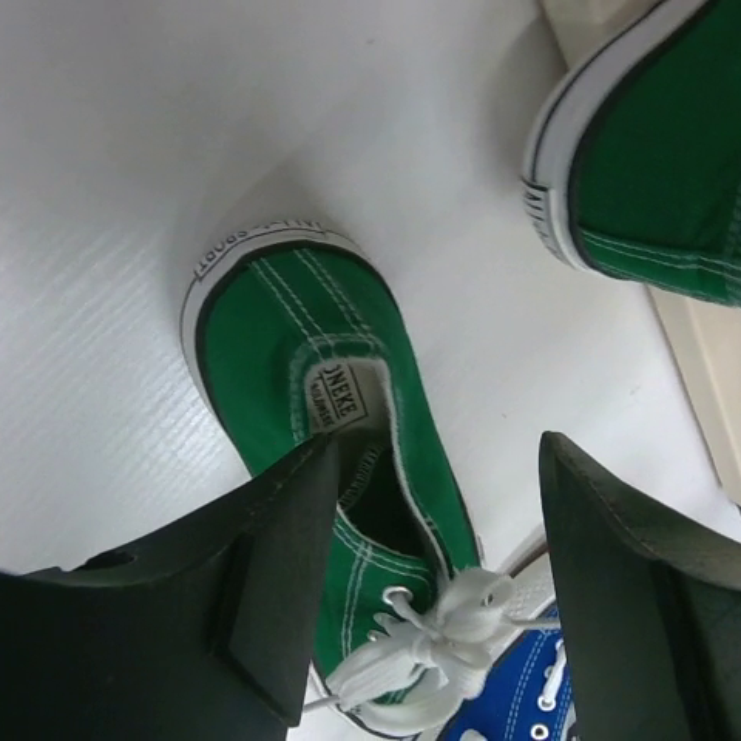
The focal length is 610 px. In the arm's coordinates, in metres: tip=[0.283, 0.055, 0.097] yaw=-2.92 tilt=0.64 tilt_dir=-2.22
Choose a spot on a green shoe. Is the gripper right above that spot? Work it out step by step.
Green shoe: pixel (683, 153)
Where the gripper would land: (403, 415)
Offset right in the image ~ 0.070 m
Offset up in the image ~ 0.064 m
Image right, in the arm's axes = (cos(yaw), sin(yaw)) = (cos(-2.92), sin(-2.92)) = (-0.976, -0.220)
Image up, in the arm's axes = (-sin(yaw), cos(yaw)) = (0.220, -0.976)
Move = offset right * image right + offset up * image up = 0.070 * (-0.976, -0.220) + 0.064 * (0.220, -0.976) = (-0.054, -0.078) m
Goal = tip + move = (0.283, 0.055) + (-0.054, -0.078) = (0.229, -0.023) m
Distance to move = sqrt((-0.054)**2 + (-0.078)**2) = 0.095 m
Lined up (within 0.02 m)? 0.095 >= 0.02, so no
